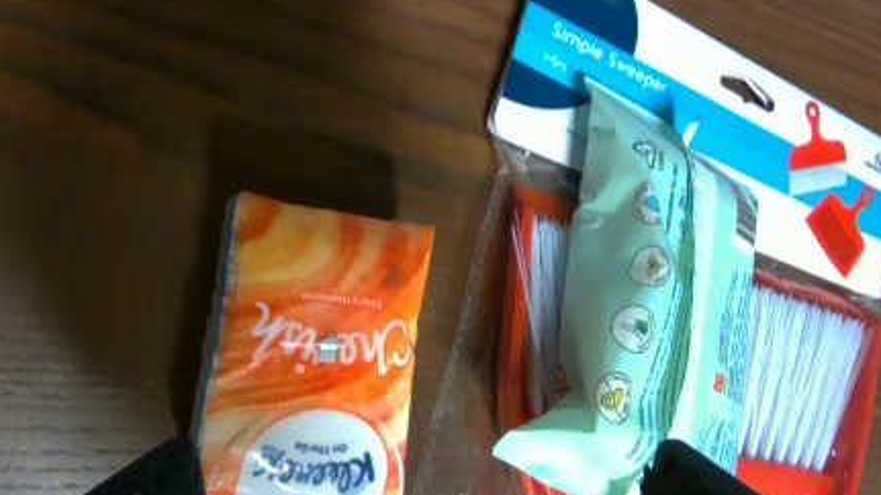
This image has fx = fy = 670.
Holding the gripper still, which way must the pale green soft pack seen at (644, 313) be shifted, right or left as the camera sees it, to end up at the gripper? Left
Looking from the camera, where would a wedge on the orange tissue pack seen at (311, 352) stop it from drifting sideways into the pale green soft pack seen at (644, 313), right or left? Right
